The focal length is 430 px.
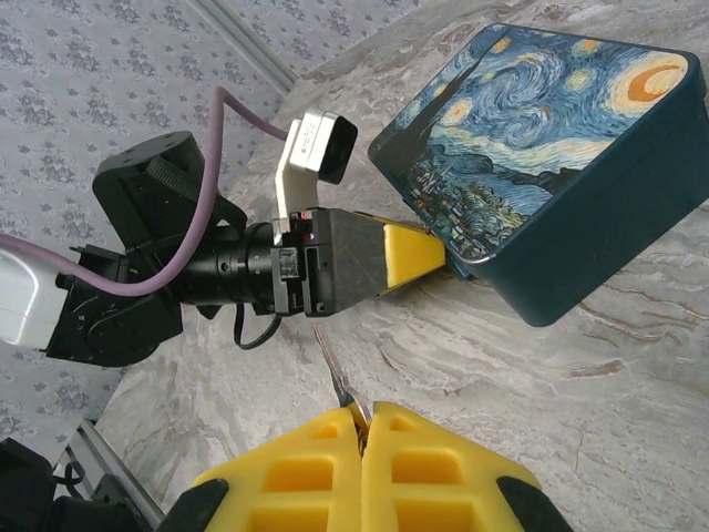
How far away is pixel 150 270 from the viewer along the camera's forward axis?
29.0 cm

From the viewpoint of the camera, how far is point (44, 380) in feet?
2.11

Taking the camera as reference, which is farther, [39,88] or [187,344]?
[39,88]

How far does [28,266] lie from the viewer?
260mm

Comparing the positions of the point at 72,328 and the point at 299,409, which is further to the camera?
the point at 299,409

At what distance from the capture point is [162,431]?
47.7cm

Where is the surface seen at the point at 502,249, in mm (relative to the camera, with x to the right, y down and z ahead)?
(67, -8, 198)

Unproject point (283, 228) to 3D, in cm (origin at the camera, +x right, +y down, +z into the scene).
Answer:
(-4.4, -2.3, 25.9)

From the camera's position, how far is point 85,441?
0.61 meters

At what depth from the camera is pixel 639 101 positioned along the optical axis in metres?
0.18

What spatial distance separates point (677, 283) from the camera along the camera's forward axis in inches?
8.14

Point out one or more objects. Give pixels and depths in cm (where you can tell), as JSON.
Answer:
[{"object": "marble table", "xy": [665, 366], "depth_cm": 19.3}, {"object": "key", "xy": [336, 377]}]

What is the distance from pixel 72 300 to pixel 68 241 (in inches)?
18.88

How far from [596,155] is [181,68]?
791 mm

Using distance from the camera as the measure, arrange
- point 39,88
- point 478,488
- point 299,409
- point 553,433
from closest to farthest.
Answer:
1. point 478,488
2. point 553,433
3. point 299,409
4. point 39,88

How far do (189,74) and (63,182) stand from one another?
0.30 metres

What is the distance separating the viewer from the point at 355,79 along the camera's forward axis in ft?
2.12

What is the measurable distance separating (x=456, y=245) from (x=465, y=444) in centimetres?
15.2
